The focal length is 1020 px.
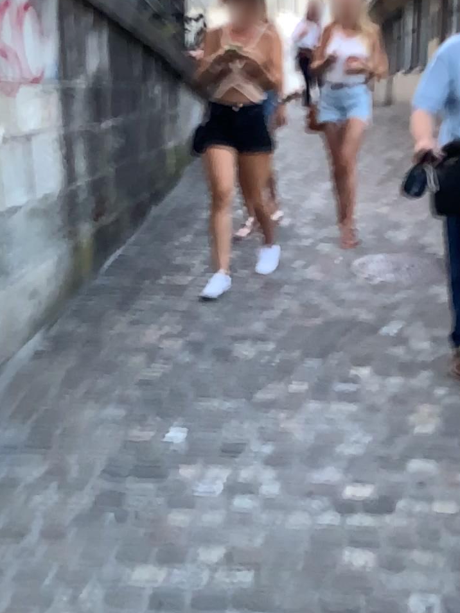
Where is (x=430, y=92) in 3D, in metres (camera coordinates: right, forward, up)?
(0.76, 3.78, 0.81)

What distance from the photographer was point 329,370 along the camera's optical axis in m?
4.03

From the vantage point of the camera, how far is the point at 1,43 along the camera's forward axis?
3874 mm

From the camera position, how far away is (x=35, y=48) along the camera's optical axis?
4.29 metres

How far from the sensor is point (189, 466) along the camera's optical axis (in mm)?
3171

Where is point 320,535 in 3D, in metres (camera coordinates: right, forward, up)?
(0.24, 2.77, -0.62)

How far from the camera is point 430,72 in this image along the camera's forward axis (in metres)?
3.81

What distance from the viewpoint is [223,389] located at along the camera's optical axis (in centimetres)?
383

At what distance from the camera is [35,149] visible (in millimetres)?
4335

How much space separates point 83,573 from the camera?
2.58 metres

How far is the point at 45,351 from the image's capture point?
4.26 m
